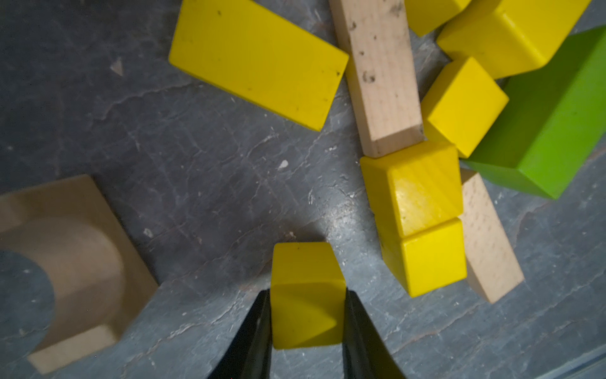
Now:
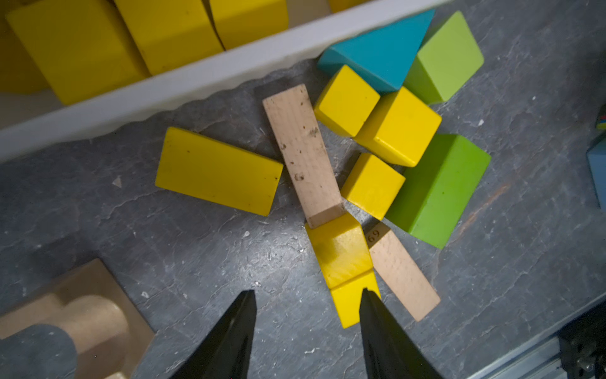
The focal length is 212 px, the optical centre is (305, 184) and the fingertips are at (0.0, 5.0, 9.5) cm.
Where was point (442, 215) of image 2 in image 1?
[567, 148]
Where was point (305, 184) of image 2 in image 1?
[376, 90]
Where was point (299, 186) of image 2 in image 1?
[367, 91]
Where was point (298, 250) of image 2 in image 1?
[348, 194]
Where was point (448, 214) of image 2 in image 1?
[576, 147]
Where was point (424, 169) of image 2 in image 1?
[544, 83]
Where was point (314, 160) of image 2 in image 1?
[392, 53]
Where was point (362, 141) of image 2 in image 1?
[462, 30]
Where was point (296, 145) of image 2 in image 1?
[370, 26]
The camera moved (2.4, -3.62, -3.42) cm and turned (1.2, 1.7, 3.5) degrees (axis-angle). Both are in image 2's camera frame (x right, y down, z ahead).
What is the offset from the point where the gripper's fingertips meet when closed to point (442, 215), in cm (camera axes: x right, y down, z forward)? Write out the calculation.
Match in image 1: (567, 148)
Lens distortion: small
Corrected for the turn = (567, 148) rotated by (-1.2, -1.7, -3.5) degrees = (548, 139)
Shift in x = 548 - 442 = 106 px
Pixels from centre = 548 - 305 = 243 px
Depth = (focal length * move right - pixels from centre * move ahead) / shift = (212 * 2.4 - 243 * (-3.42)) / 106 = (508.8 - (-831.06)) / 106 = 1339.86 / 106 = 12.6 cm
Right of the camera = (x - centre x) * depth / focal length = (442 - 305) * 12.6 / 212 = 8.1 cm
Down from the camera = (y - centre y) * depth / focal length = (215 - 184) * 12.6 / 212 = 1.8 cm
From the fingertips = (right, down, depth) - fingertips = (8.1, 1.8, 12.6) - (0.0, 5.0, 9.5) = (8.1, -3.2, 3.1) cm
Is that point where the fingertips would close? no
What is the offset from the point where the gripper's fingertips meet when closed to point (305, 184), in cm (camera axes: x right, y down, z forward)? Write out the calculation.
Match in image 1: (376, 90)
Lens distortion: small
Corrected for the turn = (376, 90) rotated by (-1.2, -1.7, -3.5) degrees = (363, 92)
Shift in y = 92 - 184 = -92 px
Pixels from centre = 92 - 184 = -92 px
Depth = (focal length * move down - pixels from centre * move ahead) / shift = (212 * (-3.62) - (-92) * (-3.42)) / (-92) = (-767.44 - 314.64) / (-92) = -1082.08 / (-92) = 11.8 cm
Right of the camera = (x - centre x) * depth / focal length = (305 - 305) * 11.8 / 212 = 0.0 cm
Down from the camera = (y - centre y) * depth / focal length = (184 - 184) * 11.8 / 212 = 0.0 cm
From the fingertips = (right, down, depth) - fingertips = (0.0, 0.0, 11.8) - (0.0, 5.0, 9.5) = (0.0, -5.0, 2.3) cm
Is that point where the fingertips would close? no
